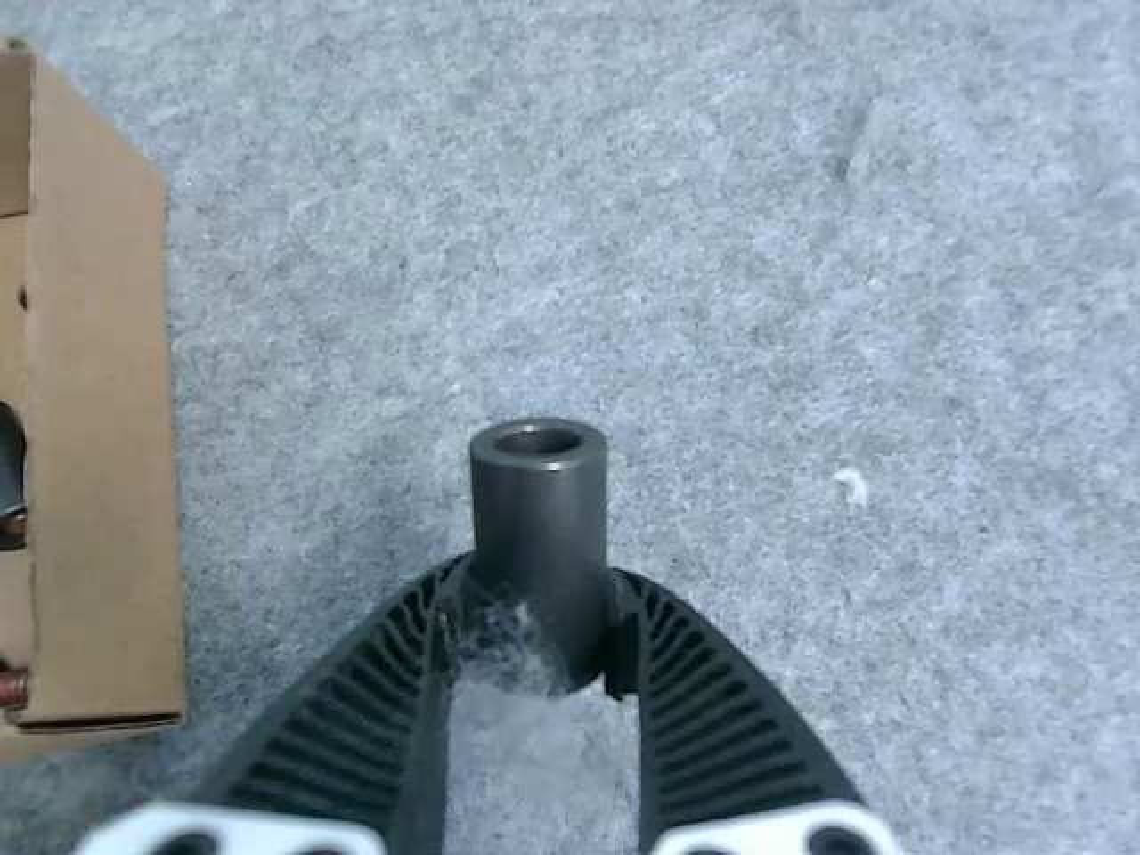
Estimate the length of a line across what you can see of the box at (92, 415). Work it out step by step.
Real size ≈ 14.2 cm
Opposite edges: (92, 111), (92, 741)
Size in the image = 741 - 111 = 630 px
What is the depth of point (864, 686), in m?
0.17
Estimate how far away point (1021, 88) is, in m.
0.20
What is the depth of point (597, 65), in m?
0.22
